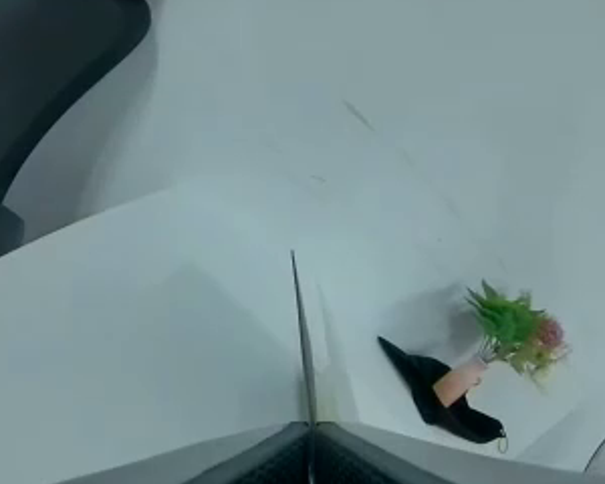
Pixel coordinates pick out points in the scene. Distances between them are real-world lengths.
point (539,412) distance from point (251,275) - 1083 mm
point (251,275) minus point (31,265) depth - 269 mm
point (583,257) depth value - 629 mm
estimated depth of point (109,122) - 482 mm
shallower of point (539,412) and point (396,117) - point (396,117)
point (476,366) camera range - 547 mm
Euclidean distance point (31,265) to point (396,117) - 550 mm
